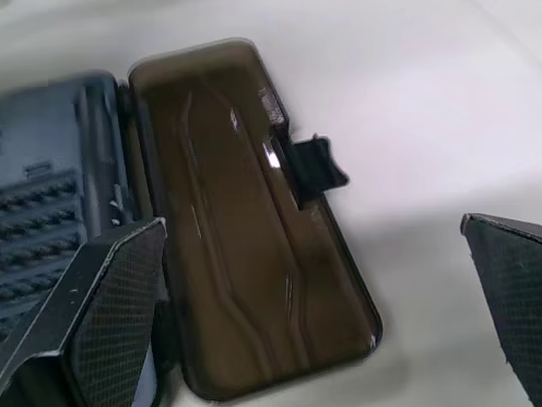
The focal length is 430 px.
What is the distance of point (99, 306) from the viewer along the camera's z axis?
64mm

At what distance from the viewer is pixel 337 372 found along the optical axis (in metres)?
0.173

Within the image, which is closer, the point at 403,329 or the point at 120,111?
the point at 403,329

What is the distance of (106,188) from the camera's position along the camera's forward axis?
0.207m

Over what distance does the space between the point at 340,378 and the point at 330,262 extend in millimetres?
50

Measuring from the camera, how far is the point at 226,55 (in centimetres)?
27.4

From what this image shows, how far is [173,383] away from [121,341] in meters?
0.114

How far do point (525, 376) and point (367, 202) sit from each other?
14.2 centimetres

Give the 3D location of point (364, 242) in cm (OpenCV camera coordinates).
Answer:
(4.4, 1.8, 20.7)

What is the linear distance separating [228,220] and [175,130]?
68 mm

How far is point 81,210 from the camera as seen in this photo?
0.201 meters

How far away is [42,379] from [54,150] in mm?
194

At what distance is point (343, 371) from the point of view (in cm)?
17.3

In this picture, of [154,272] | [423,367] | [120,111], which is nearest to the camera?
[154,272]

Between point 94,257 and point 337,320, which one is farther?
point 337,320

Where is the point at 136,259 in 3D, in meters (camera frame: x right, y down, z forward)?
(-0.026, 0.011, 0.082)

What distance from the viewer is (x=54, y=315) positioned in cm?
5.9

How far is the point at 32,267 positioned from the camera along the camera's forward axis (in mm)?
188

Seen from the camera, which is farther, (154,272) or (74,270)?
(154,272)

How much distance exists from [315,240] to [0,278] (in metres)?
0.143

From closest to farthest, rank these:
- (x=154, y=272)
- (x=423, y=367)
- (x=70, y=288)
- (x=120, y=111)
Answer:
(x=70, y=288), (x=154, y=272), (x=423, y=367), (x=120, y=111)

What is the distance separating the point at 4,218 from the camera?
0.201 m

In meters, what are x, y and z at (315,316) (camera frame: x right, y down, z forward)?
(0.019, 0.048, 0.183)
